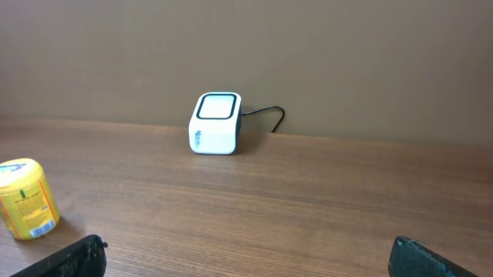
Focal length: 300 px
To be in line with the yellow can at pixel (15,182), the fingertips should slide 267mm to the left.
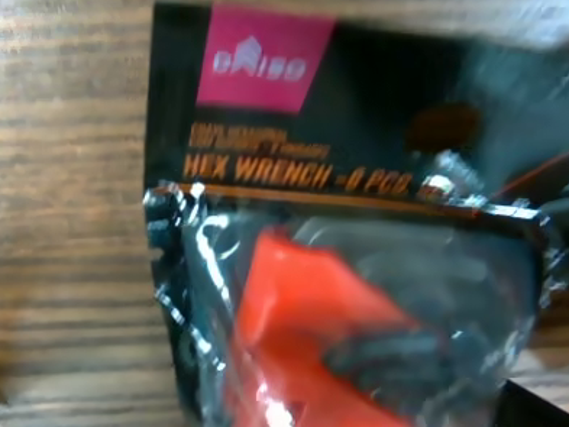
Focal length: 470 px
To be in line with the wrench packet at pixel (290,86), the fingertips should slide 12mm to the right.
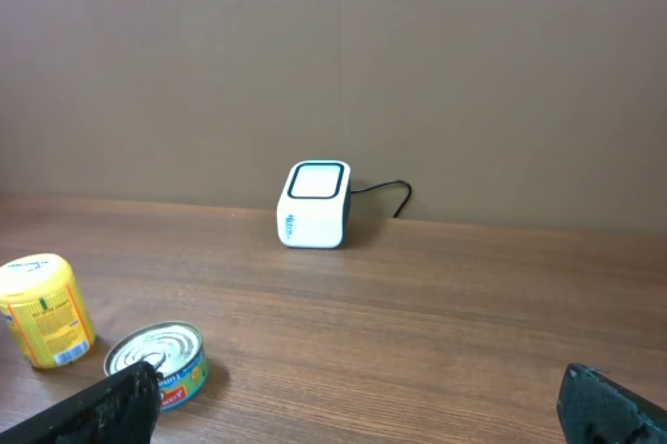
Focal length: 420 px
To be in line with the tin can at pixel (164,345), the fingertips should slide 161mm to the left.
